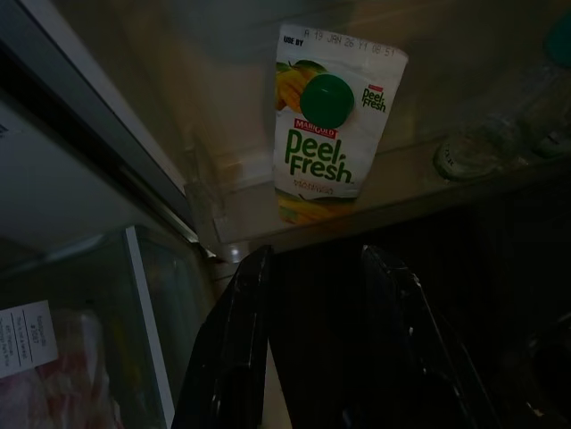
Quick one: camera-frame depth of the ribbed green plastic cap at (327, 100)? Close to 18.1 cm.
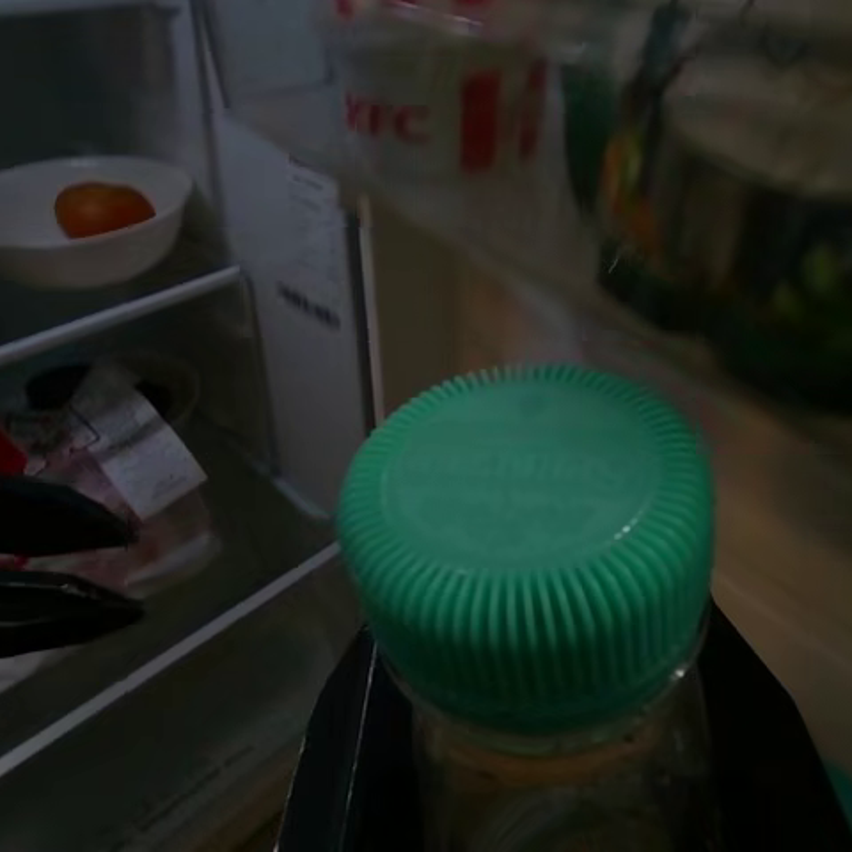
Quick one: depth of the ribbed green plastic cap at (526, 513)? Close to 6.0 cm.
